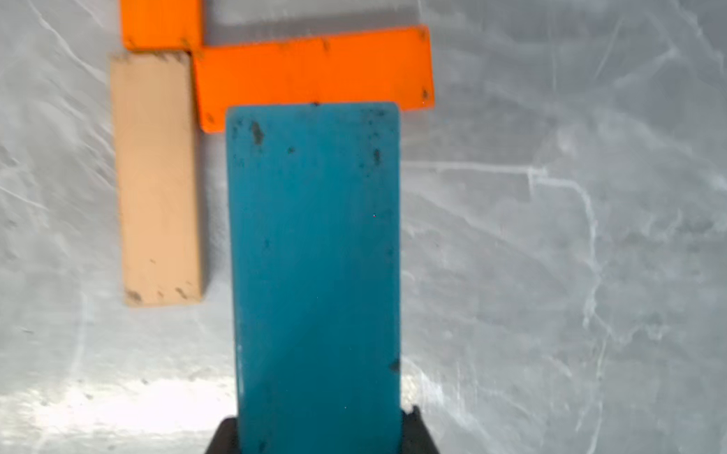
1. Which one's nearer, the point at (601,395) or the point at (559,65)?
The point at (559,65)
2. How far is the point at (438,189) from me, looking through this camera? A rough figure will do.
Around 0.20 m
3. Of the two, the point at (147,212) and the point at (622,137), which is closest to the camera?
The point at (147,212)
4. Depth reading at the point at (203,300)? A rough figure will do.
Around 0.20 m
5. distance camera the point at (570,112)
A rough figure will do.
Around 0.21 m
